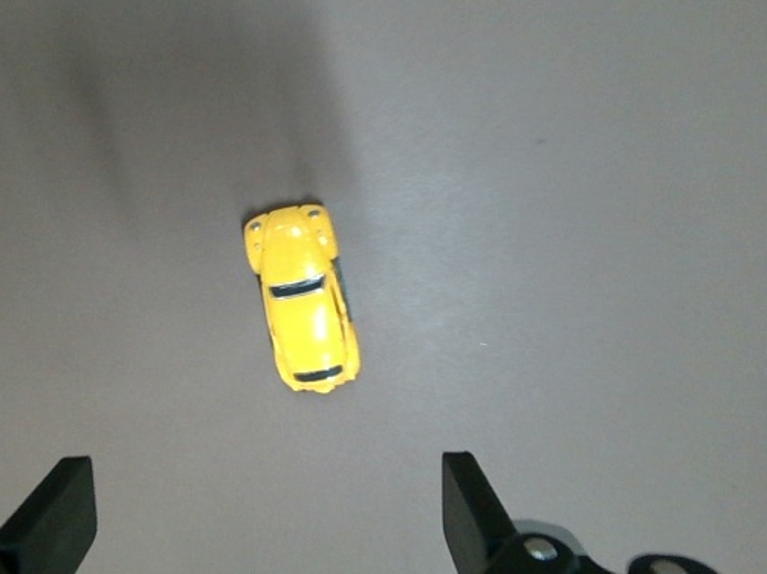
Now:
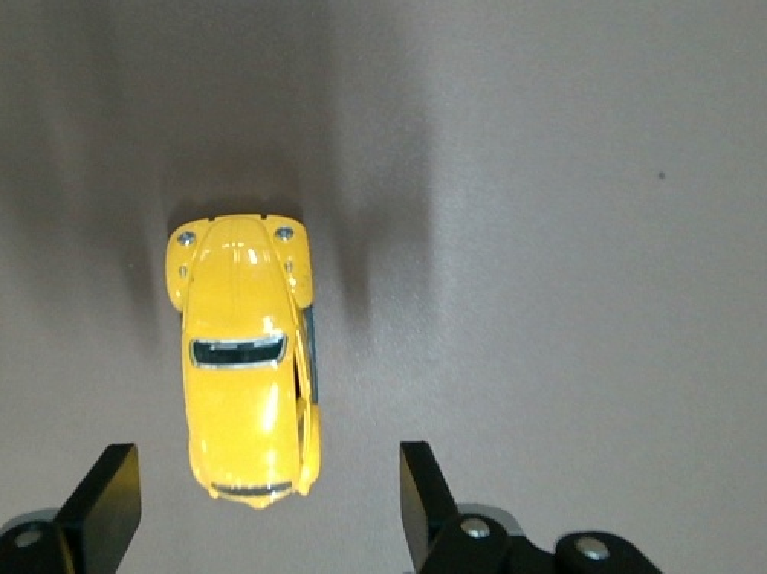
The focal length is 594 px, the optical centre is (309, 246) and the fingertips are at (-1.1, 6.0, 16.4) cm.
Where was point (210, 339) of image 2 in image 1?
[280, 283]
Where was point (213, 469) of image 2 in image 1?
[291, 365]
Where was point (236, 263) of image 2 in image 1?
[288, 236]
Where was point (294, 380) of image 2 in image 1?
[333, 301]
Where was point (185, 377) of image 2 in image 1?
[267, 308]
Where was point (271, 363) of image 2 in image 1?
[318, 290]
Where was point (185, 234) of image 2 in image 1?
[254, 224]
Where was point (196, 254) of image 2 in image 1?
[263, 234]
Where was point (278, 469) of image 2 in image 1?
[332, 361]
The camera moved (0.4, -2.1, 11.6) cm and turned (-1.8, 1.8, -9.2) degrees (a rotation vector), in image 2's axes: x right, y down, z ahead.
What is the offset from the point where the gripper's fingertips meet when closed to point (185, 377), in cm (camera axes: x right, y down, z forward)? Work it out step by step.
Match in image 1: (267, 308)
Lens distortion: small
Without the rotation = (267, 308) rotated by (1.8, -1.8, 9.2) degrees = (241, 280)
Parallax in y = 280 - 377 = -97 px
Pixels from centre = 280 - 246 = 34 px
Depth = (focal length · move down - pixels from centre · move ahead) / parallax = (594 · (-2.1) - 34 · 11.6) / (-97) = (-1247.4 - 394.4) / (-97) = -1641.8 / (-97) = 16.9 cm
Right of the camera = (x - centre x) · depth / focal length = (185 - 309) · 16.9 / 594 = -3.5 cm
Down from the camera = (y - centre y) · depth / focal length = (377 - 246) · 16.9 / 594 = 3.7 cm
Offset = (right, down, depth) - fingertips = (-3.5, 3.7, 16.9) - (-1.1, 6.0, 16.4) = (-2.4, -2.3, 0.5) cm
Between the fingers? no
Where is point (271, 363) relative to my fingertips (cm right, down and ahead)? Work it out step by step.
Match in image 1: (318, 290)
Lens distortion: small
Without the rotation = (318, 290) rotated by (1.8, -1.8, 9.2) degrees = (294, 271)
Parallax in y = 271 - 363 = -92 px
Pixels from centre = 271 - 246 = 25 px
Depth = (focal length · move down - pixels from centre · move ahead) / parallax = (594 · (-2.1) - 25 · 11.6) / (-92) = (-1247.4 - 290) / (-92) = -1537.4 / (-92) = 16.7 cm
Right of the camera = (x - centre x) · depth / focal length = (271 - 309) · 16.7 / 594 = -1.1 cm
Down from the camera = (y - centre y) · depth / focal length = (363 - 246) · 16.7 / 594 = 3.3 cm
Offset = (right, down, depth) - fingertips = (-1.1, 3.3, 16.7) - (-1.1, 6.0, 16.4) = (0.0, -2.7, 0.3) cm
Between the fingers? no
